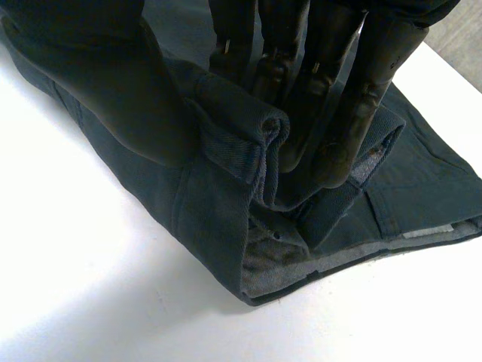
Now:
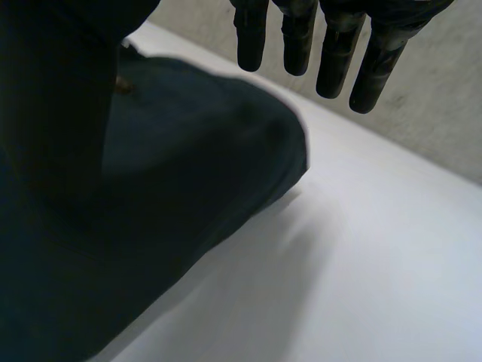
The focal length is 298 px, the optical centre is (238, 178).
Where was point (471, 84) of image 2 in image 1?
out of view
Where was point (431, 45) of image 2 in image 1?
out of view
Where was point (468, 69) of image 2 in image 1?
out of view
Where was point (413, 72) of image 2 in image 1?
out of view
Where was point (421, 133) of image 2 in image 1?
out of view
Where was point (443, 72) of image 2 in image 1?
out of view
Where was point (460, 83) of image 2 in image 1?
out of view
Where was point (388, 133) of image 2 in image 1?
out of view
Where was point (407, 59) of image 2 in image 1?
out of view
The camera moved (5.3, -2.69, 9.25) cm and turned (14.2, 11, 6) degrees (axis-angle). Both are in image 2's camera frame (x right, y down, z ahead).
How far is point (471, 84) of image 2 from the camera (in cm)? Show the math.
Same point in image 1: out of view, so can't triangulate
Depth by eye ≈ 48.3 cm
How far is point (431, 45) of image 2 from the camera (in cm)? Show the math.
Same point in image 1: out of view, so can't triangulate
Depth by eye ≈ 50.9 cm
